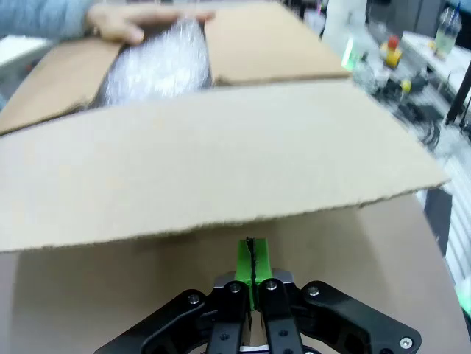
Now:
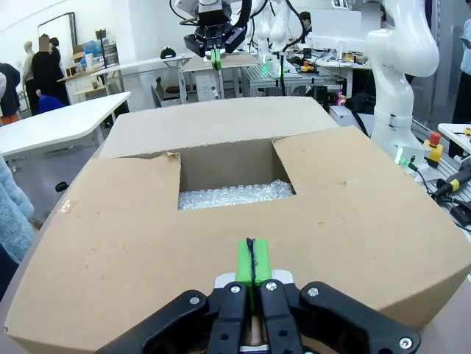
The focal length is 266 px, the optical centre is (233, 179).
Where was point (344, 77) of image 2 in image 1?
out of view
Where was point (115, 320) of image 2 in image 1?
[60, 107]
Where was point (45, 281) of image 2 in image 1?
[20, 105]
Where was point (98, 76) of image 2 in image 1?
out of view
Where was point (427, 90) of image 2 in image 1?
[412, 14]
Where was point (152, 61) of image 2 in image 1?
out of view
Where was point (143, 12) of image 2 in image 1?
out of view
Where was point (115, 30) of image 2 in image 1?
out of view
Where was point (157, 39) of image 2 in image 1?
out of view
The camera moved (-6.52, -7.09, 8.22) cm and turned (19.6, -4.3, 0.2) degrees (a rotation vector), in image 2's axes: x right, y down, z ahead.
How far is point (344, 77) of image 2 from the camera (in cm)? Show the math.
In image 1: out of view, so can't triangulate
Estimated depth ≈ 206.0 cm
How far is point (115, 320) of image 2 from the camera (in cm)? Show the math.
In image 1: (60, 107)
Lens distortion: too large to triangulate
Estimated depth ≈ 12.4 cm
